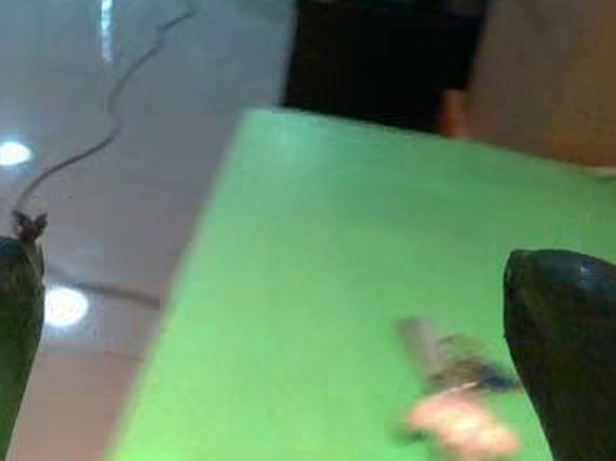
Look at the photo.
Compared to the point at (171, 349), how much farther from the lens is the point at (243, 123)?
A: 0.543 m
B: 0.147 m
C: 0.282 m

C

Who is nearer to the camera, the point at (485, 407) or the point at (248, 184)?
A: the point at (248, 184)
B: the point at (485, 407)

B

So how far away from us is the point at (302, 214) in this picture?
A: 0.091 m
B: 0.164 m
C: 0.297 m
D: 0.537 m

D

